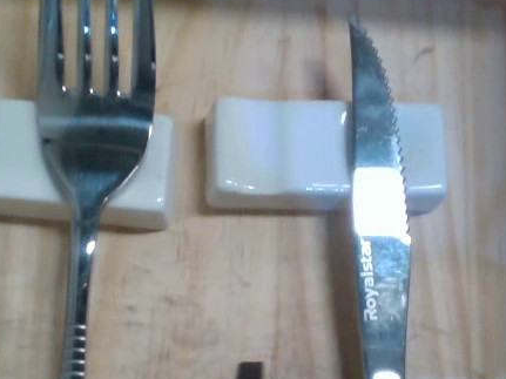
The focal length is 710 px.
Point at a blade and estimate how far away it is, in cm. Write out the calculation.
Pixel: (379, 205)
Edge pixels: (355, 261), (408, 258)
Size in pixels = √((408 − 355)² + (261 − 258)²) = 53 px
Real size ≈ 1.7 cm
Depth = focal length × real size ÷ size in pixels = 710 × 1.7 ÷ 53 = 22.8 cm
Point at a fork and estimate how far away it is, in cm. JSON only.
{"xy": [95, 133], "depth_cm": 20.8}
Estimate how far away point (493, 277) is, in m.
0.238
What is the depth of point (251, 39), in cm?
24.7
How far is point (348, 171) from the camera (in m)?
0.224
